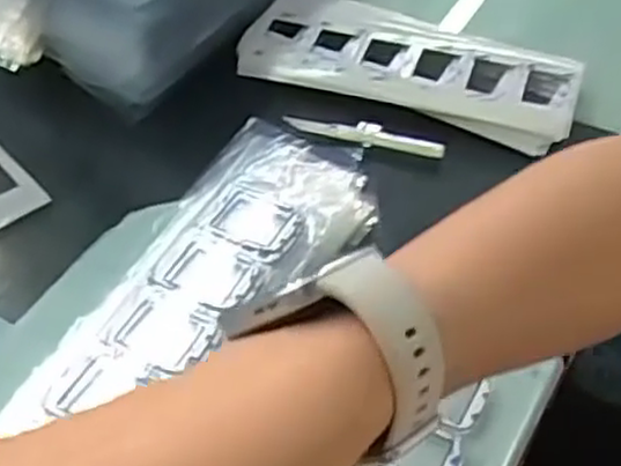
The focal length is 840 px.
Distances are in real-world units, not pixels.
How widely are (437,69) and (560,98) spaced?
0.088 meters

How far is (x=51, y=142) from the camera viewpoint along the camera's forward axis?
61.6 cm

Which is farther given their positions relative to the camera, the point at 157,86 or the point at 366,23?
the point at 366,23

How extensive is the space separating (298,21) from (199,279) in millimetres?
268

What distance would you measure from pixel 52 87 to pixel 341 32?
8.27 inches

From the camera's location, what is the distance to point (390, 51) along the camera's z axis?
23.88 inches

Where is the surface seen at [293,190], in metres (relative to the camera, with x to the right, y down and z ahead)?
(-0.009, -0.024, 0.468)

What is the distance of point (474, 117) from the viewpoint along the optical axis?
0.561 metres

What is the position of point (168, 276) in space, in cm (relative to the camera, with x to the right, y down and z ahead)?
(-7.3, 2.3, 43.6)

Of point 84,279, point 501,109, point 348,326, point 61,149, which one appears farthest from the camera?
point 61,149

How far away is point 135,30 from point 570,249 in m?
0.364

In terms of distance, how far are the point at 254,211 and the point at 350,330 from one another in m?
0.263

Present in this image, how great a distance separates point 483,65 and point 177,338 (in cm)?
31.3

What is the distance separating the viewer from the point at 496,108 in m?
0.563

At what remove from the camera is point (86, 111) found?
60.4cm

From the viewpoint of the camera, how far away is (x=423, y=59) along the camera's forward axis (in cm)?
59.9

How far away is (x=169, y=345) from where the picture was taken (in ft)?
1.334

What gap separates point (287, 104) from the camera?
58.7 centimetres

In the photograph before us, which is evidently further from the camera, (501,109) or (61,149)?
(61,149)

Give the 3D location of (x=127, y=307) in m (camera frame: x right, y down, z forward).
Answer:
(-0.091, 0.037, 0.424)

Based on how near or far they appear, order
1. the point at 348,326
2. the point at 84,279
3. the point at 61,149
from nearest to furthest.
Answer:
1. the point at 348,326
2. the point at 84,279
3. the point at 61,149

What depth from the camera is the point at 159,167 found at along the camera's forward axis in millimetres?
636
